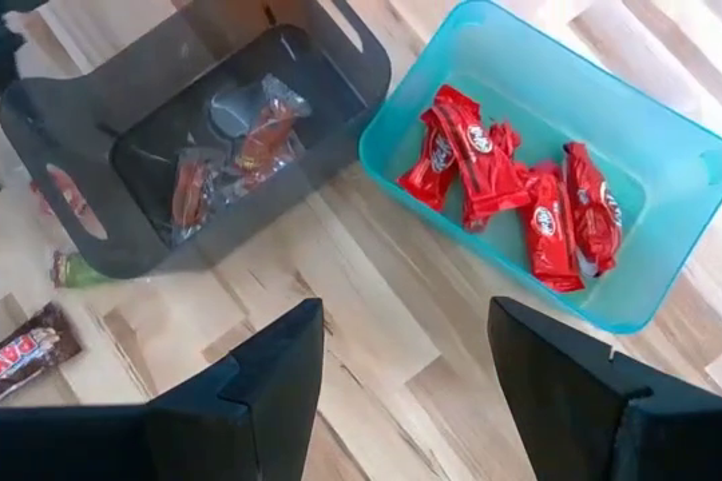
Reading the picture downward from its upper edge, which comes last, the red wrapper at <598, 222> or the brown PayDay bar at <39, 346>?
the brown PayDay bar
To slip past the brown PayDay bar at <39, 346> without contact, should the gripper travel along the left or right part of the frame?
right
